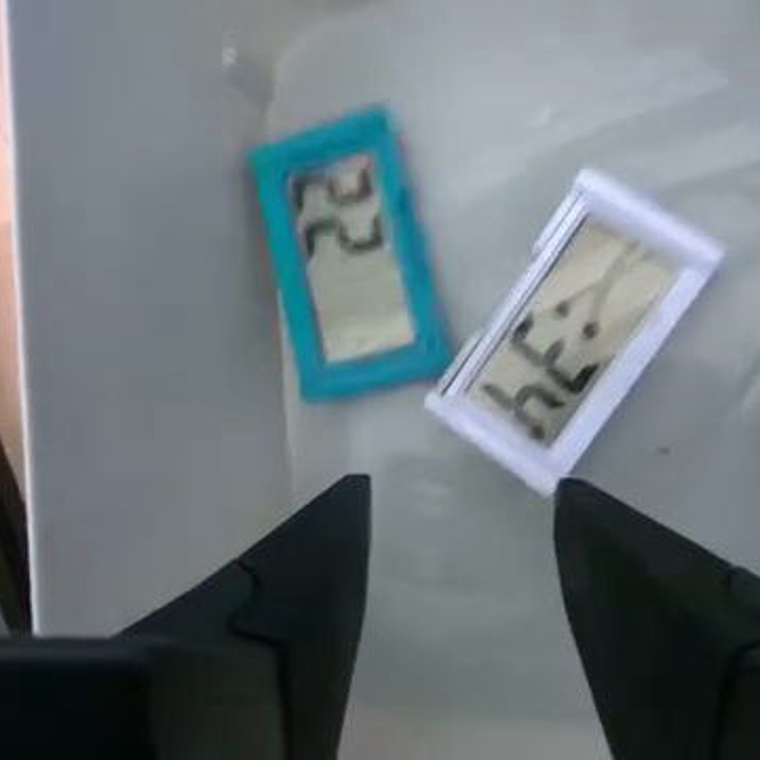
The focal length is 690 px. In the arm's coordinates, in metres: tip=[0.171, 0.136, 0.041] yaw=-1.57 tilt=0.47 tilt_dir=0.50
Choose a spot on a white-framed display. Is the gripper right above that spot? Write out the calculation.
White-framed display: pixel (573, 334)
Where the gripper would land: (494, 481)
Gap right in the picture: about 0.018 m
Gap up in the picture: about 0.032 m
Picture right, in the arm's axes = (cos(yaw), sin(yaw)) = (cos(-1.57), sin(-1.57)) = (0.001, -1.000)
Picture up, in the arm's axes = (-sin(yaw), cos(yaw)) = (1.000, 0.001)
Move = gap right * picture right + gap up * picture up = 0.018 * (0.001, -1.000) + 0.032 * (1.000, 0.001) = (0.032, -0.018) m
New position = tip + move = (0.171, 0.136) + (0.032, -0.018) = (0.203, 0.118) m
Distance to move = sqrt(0.032^2 + (-0.018)^2) = 0.037 m
Lined up (within 0.02 m)? 0.037 >= 0.02, so no
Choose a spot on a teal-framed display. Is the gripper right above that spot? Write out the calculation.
Teal-framed display: pixel (347, 252)
Where the gripper would land: (494, 481)
Gap right in the picture: about -0.033 m
Gap up in the picture: about 0.053 m
Picture right, in the arm's axes = (cos(yaw), sin(yaw)) = (cos(-1.57), sin(-1.57)) = (0.001, -1.000)
Picture up, in the arm's axes = (-sin(yaw), cos(yaw)) = (1.000, 0.001)
Move = gap right * picture right + gap up * picture up = -0.033 * (0.001, -1.000) + 0.053 * (1.000, 0.001) = (0.053, 0.033) m
New position = tip + move = (0.171, 0.136) + (0.053, 0.033) = (0.224, 0.169) m
Distance to move = sqrt(0.053^2 + 0.033^2) = 0.062 m
Lined up (within 0.02 m)? 0.062 >= 0.02, so no
